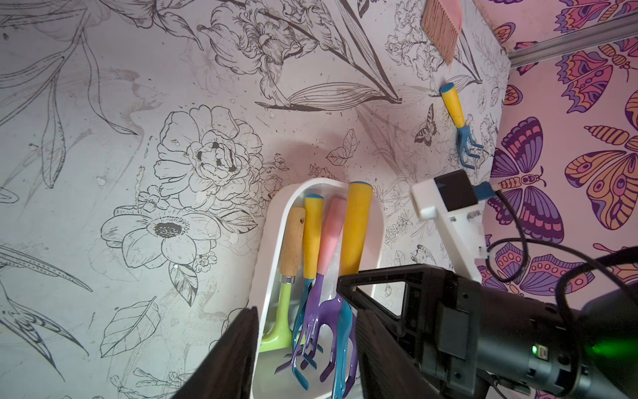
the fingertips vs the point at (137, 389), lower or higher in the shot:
Higher
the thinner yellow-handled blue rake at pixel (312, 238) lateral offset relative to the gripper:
0.4 centimeters to the right
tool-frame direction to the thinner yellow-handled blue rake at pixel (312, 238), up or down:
Down
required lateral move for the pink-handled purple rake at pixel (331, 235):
Right
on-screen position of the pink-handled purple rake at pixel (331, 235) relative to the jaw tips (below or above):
Above
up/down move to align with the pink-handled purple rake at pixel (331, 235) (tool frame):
8.9 centimeters down
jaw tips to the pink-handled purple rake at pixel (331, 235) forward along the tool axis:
17.9 centimeters
